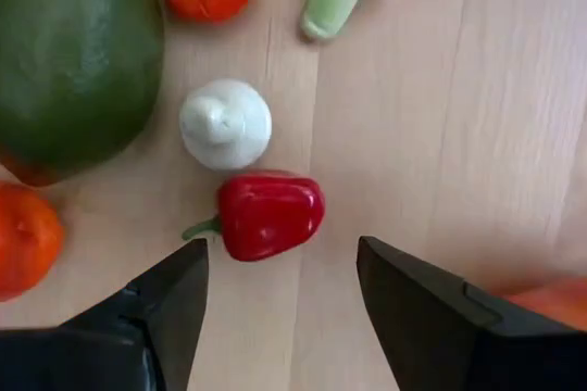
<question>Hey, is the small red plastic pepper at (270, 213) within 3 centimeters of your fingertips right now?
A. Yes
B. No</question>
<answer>A.</answer>
